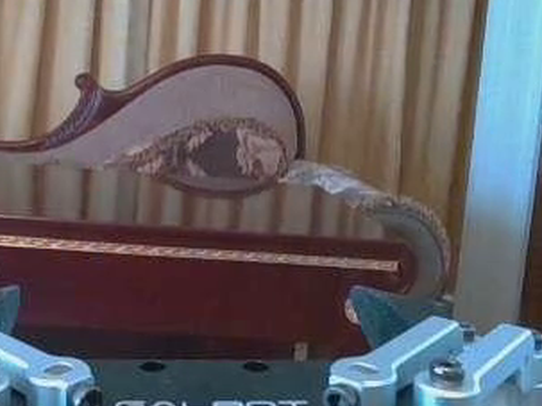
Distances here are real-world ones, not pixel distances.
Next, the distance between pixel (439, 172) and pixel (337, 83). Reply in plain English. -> Close to 2.1 feet.
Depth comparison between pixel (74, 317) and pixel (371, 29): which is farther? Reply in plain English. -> Pixel (371, 29) is farther.
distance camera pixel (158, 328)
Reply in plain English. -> About 3.2 feet from the camera.
